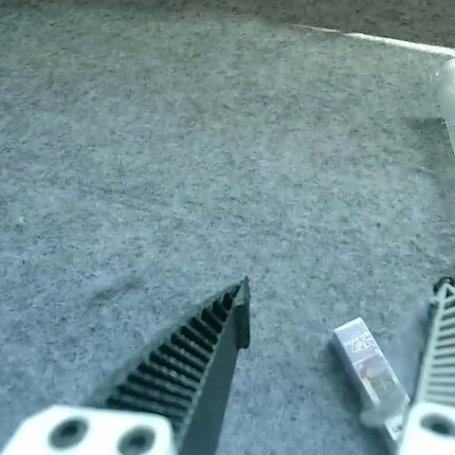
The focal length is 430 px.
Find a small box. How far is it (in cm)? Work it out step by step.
Pixel: (371, 373)
Edge pixels: (359, 393), (393, 373)
Apparent size = √((393 - 359)² + (393 - 373)²) = 39 px
Real size ≈ 1.7 cm
Depth = focal length × real size / apparent size = 430 × 1.7 / 39 = 18.7 cm
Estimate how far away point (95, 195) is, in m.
0.262
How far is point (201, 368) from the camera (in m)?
0.097
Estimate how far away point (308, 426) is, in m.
0.192
